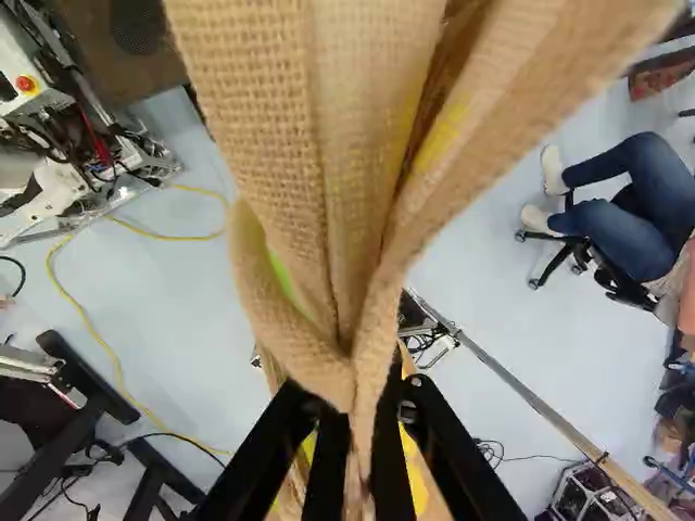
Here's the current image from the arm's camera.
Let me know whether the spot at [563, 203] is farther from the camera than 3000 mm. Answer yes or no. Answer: No
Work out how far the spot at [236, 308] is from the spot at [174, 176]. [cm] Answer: 64.7
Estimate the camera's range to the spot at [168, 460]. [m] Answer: 1.427
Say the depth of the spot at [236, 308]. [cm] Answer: 129.0
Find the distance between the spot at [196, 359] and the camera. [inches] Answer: 51.7
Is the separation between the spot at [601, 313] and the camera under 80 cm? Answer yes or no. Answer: No
